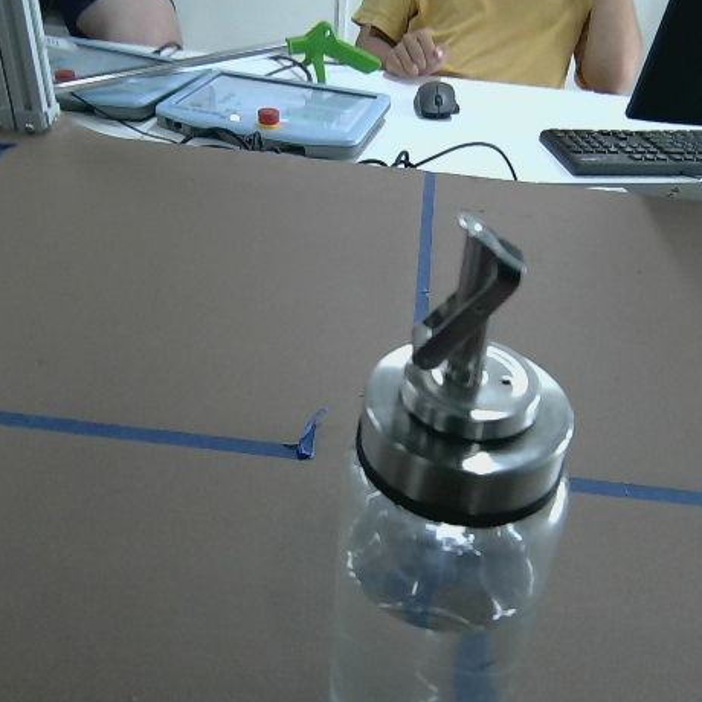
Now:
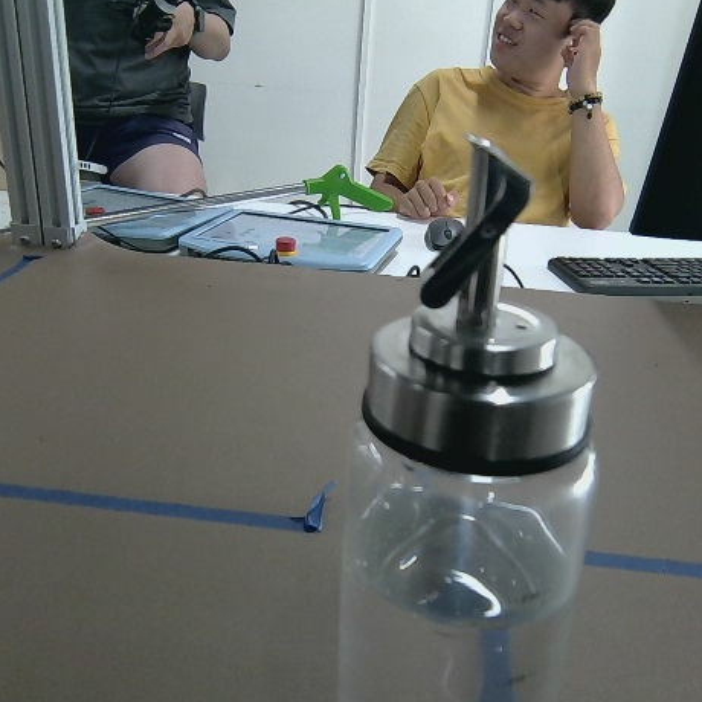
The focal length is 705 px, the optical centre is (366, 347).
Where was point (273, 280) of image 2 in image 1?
[259, 172]
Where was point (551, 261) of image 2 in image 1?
[543, 133]
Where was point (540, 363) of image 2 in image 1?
[523, 425]
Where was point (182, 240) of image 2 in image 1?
[159, 108]
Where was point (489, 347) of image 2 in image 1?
[473, 414]
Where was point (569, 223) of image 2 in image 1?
[568, 83]
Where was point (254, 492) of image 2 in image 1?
[248, 417]
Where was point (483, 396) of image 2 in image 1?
[465, 462]
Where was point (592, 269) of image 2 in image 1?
[585, 143]
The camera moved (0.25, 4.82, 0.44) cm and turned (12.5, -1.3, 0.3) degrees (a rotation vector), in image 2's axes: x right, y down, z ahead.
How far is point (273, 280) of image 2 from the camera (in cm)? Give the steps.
In image 1: (259, 172)
Lens distortion: small
Without the rotation = (259, 172) rotated by (-12.5, 1.3, -0.3) degrees = (278, 330)
Parallax in y = 330 - 280 = 50 px
Pixels from centre = 330 - 347 = -17 px
Depth = (focal length * move down - pixels from centre * move ahead) / parallax = (705 * 4.82 - (-17) * 0.44) / 50 = (3398.1 - (-7.48)) / 50 = 3405.58 / 50 = 68.1 cm
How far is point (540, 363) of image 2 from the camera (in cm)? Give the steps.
In image 1: (523, 425)
Lens distortion: small
Without the rotation = (523, 425) rotated by (-12.5, 1.3, -0.3) degrees = (549, 587)
Parallax in y = 587 - 363 = 224 px
Pixels from centre = 587 - 347 = 240 px
Depth = (focal length * move down - pixels from centre * move ahead) / parallax = (705 * 4.82 - 240 * 0.44) / 224 = (3398.1 - 105.6) / 224 = 3292.5 / 224 = 14.7 cm
